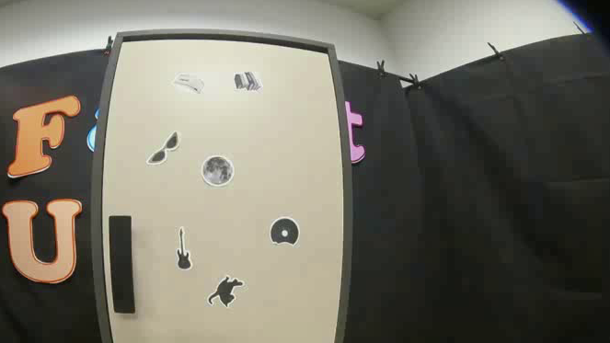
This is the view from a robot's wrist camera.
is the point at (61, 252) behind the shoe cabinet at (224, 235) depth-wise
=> yep
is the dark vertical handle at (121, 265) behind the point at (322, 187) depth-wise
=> nope
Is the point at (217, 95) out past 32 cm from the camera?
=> yep
